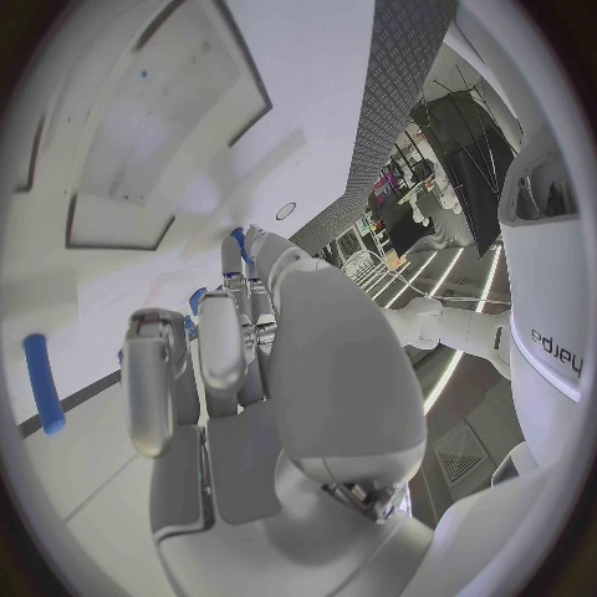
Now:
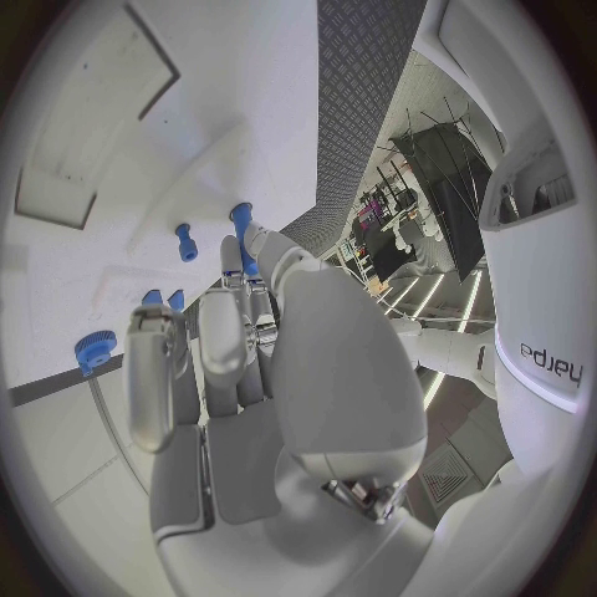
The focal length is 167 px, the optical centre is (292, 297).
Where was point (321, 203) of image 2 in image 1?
[349, 190]
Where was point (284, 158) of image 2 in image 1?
[326, 160]
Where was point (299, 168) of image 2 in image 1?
[336, 166]
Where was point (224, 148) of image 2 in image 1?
[280, 159]
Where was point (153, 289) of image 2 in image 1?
[201, 287]
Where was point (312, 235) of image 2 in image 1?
[337, 218]
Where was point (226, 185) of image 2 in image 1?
[277, 190]
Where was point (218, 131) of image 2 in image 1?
[277, 145]
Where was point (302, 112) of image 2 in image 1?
[347, 121]
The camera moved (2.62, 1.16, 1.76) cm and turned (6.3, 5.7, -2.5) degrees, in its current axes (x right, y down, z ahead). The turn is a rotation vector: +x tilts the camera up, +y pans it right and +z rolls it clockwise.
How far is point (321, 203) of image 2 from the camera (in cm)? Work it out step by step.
Same point in image 1: (349, 190)
Lens distortion: too large to triangulate
Depth: about 24.4 cm
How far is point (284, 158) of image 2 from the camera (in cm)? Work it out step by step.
Same point in image 1: (326, 160)
Lens distortion: too large to triangulate
Depth: about 11.7 cm
